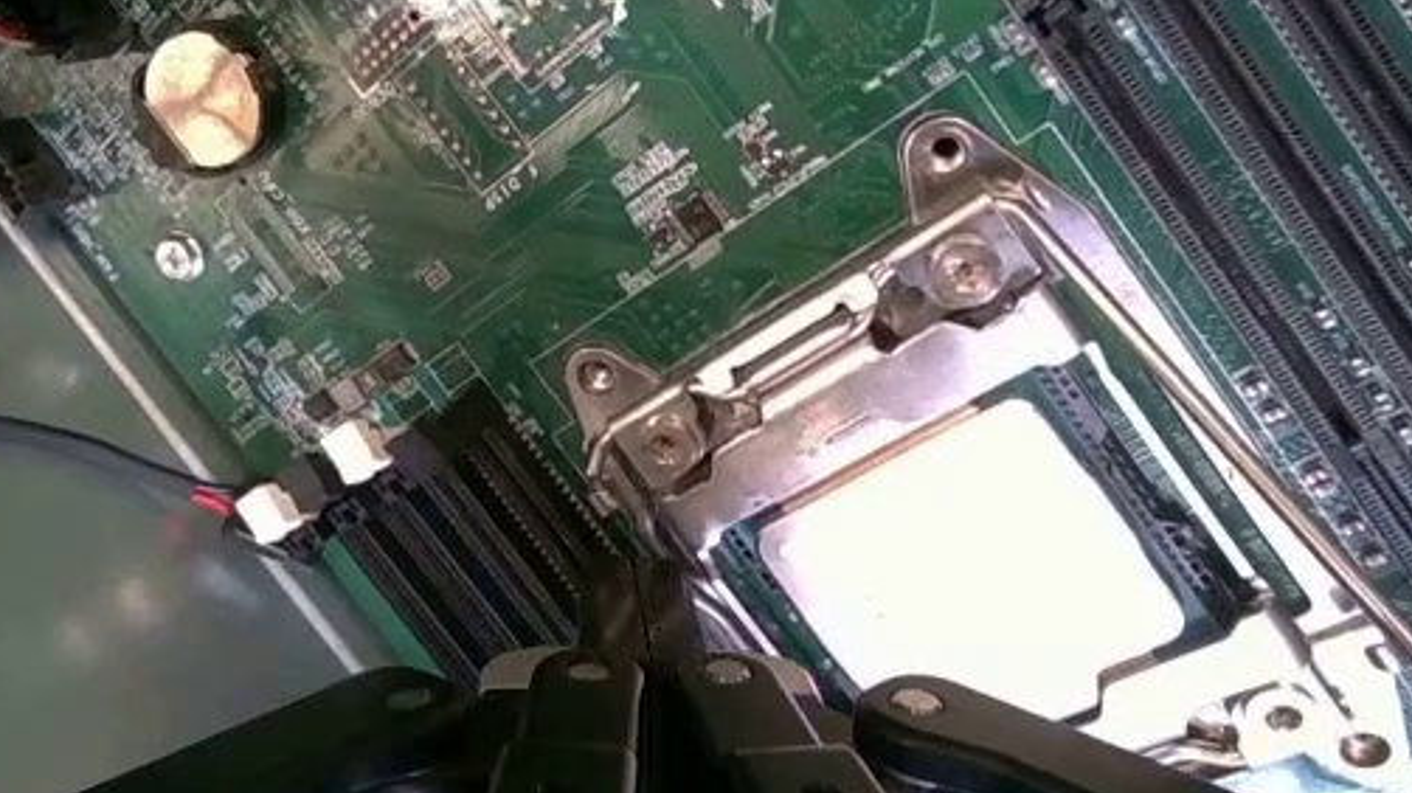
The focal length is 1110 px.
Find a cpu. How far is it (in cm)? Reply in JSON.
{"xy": [1013, 541], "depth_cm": 14.1}
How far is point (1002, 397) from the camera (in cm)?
13.7
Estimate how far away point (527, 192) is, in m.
0.16
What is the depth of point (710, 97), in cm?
14.3
